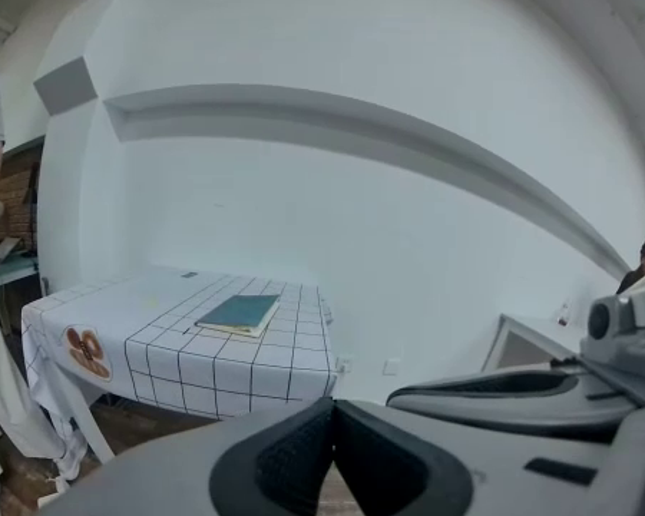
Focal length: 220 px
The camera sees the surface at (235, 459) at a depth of 4.1 centimetres.
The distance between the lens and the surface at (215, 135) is 82.3 centimetres.
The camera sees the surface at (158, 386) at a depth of 31.5 centimetres.
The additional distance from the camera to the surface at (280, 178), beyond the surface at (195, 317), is 41.1 centimetres.
